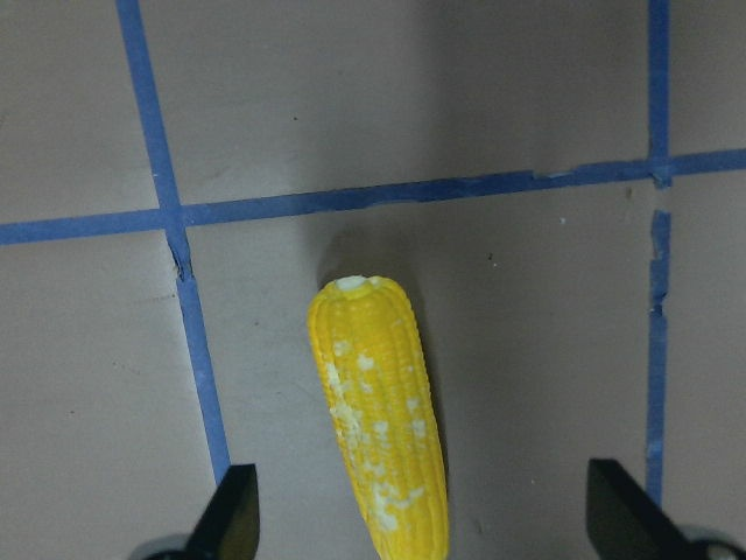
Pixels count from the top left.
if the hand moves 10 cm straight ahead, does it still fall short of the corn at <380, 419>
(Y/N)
N
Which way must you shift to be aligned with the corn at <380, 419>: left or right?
Left
